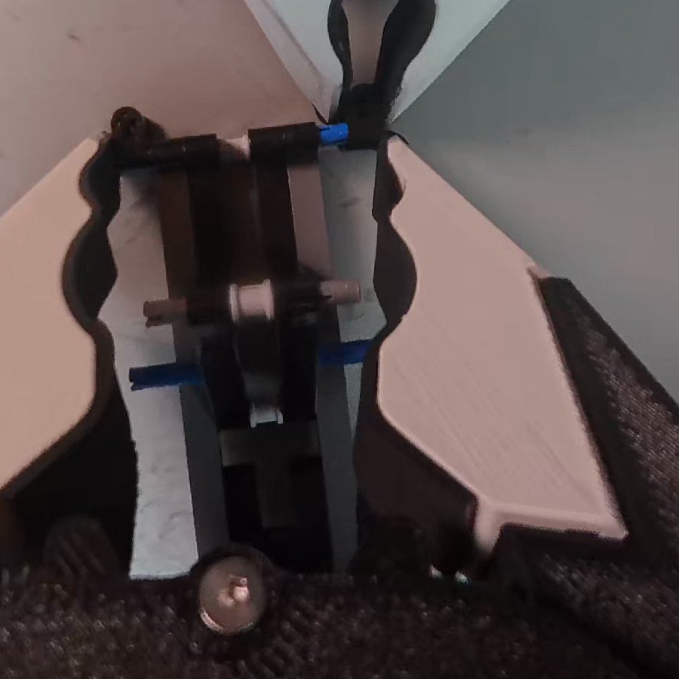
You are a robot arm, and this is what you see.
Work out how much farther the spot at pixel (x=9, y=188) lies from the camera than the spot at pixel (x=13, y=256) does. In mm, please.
50 mm.
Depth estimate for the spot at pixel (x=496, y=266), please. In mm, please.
99 mm.
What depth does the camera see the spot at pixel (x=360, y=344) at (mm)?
135 mm.
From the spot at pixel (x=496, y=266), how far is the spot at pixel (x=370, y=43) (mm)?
78 mm.
